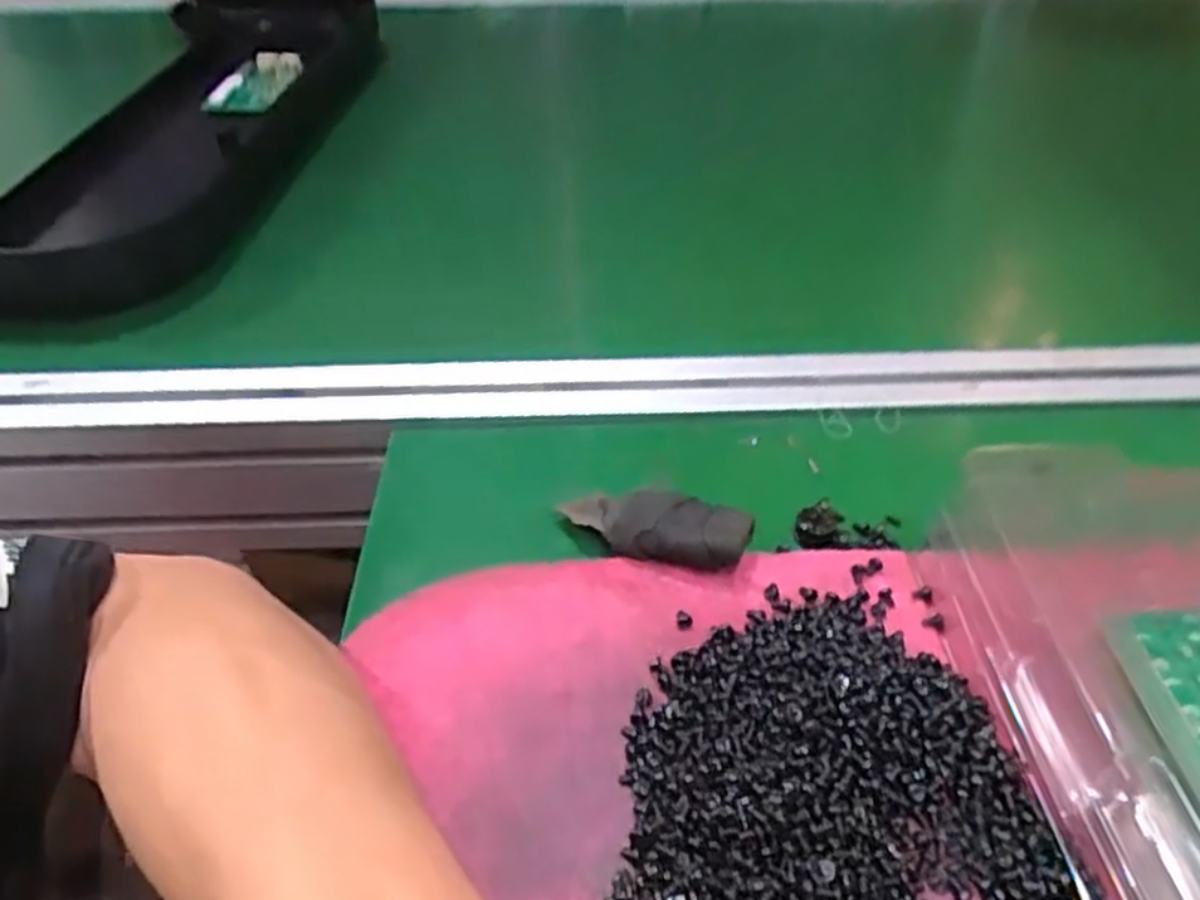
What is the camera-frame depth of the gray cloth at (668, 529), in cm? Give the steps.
Edges: (557, 508), (751, 539)
Real size parallel to the image plane ≈ 6.9 cm
Size in the image = √((751 - 557)² + (539 - 508)²) = 196 px
Focal length ≈ 900 px
Distance from the camera = focal length · real size / size in the image = 900 · 6.9 / 196 = 31.7 cm
